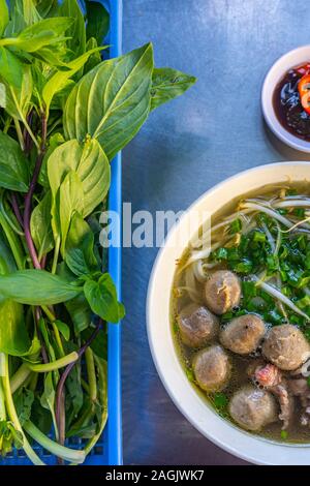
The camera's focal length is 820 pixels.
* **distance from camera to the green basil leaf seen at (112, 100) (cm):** 49.6
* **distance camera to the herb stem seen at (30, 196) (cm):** 49.0
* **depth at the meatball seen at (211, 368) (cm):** 51.1
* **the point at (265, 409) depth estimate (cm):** 50.4
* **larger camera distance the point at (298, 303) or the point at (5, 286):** point at (298, 303)
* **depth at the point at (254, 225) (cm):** 54.3
